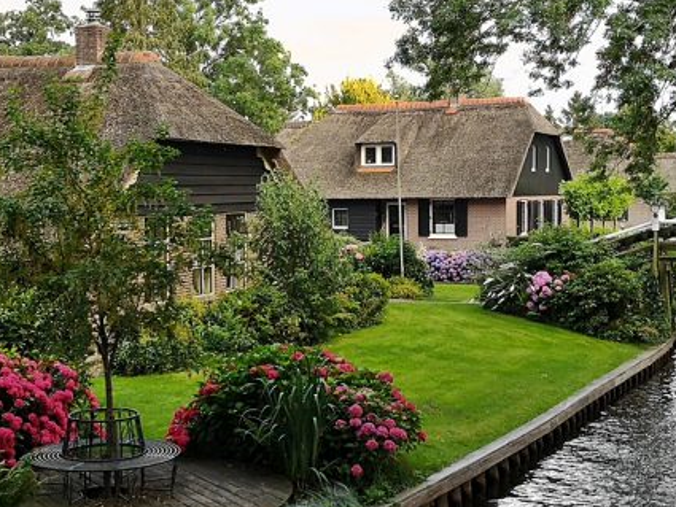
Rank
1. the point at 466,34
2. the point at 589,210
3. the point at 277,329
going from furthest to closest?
the point at 589,210 > the point at 466,34 > the point at 277,329

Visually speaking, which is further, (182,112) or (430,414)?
(182,112)

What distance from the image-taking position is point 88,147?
1190cm

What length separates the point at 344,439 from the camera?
13874 millimetres

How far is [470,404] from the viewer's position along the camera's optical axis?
62.3 feet

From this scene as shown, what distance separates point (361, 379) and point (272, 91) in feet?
126

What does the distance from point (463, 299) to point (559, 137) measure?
19655mm

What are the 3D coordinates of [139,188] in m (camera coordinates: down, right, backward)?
(-0.71, -2.17, -12.38)

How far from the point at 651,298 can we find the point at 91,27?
15556 millimetres

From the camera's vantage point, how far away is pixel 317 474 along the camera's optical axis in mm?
13510

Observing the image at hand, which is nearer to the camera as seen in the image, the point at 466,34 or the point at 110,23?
the point at 466,34

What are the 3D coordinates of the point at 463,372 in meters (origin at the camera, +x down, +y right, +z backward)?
(2.29, 2.41, -21.50)

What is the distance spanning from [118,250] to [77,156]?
109 cm

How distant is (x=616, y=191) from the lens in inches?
1873

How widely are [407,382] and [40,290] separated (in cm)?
982

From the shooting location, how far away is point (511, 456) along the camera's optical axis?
1686 centimetres

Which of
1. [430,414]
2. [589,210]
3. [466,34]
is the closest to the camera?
[430,414]

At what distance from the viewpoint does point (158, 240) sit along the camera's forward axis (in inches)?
484

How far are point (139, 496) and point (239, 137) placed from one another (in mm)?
15621

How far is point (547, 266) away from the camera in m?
29.2

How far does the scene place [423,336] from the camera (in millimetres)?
24521

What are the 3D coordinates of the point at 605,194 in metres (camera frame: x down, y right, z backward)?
(-2.39, 10.88, -45.57)

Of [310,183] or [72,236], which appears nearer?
[72,236]
